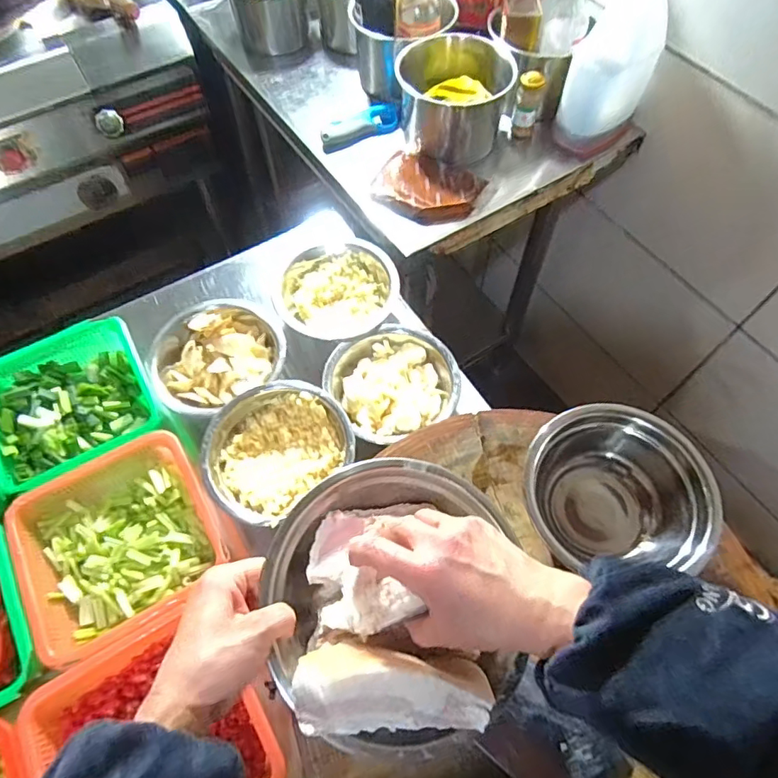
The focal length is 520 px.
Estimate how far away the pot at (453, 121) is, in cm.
82.6
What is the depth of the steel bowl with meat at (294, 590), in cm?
38.6
